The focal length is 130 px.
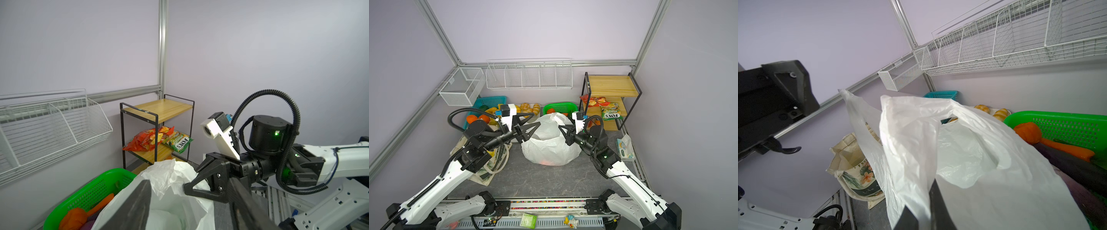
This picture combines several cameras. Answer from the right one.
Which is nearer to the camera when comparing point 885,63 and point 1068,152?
point 1068,152

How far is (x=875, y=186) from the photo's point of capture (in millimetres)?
451

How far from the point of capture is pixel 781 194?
550 millimetres

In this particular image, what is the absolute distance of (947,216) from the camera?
0.061 m

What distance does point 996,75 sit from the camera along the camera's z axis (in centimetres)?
55.4

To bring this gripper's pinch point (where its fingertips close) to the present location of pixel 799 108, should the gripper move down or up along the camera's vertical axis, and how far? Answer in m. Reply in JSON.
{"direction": "up", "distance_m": 0.053}

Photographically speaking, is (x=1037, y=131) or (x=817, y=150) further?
(x=817, y=150)

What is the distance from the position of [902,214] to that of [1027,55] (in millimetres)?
382

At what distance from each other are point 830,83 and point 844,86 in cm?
6.0

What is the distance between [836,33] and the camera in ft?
1.926

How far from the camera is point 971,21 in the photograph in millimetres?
491

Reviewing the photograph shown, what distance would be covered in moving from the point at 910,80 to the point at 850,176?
1.480 feet

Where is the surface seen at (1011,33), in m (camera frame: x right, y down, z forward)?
(0.288, -0.240, 0.429)

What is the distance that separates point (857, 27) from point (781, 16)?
26.1 cm

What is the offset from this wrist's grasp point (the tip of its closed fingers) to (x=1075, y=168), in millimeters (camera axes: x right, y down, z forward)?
(355, 77, 208)

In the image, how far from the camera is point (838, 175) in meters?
0.376

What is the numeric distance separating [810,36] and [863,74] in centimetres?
23.5

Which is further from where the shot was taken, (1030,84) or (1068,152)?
(1030,84)

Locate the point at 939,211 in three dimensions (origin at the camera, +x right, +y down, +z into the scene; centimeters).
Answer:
(0.7, 4.6, 6.3)

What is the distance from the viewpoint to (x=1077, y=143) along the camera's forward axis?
0.365 meters

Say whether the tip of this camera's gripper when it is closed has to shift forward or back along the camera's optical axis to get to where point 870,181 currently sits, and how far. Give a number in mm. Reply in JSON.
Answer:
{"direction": "forward", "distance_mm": 339}

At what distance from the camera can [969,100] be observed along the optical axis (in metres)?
0.739

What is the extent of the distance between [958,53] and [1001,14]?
221 mm

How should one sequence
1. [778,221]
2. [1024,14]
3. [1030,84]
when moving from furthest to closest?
[1030,84], [1024,14], [778,221]

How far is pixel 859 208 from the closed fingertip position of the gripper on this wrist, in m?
0.624

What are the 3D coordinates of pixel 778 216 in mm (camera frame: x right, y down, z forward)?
(-363, 247, 323)

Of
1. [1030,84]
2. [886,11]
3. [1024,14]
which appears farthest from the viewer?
[886,11]
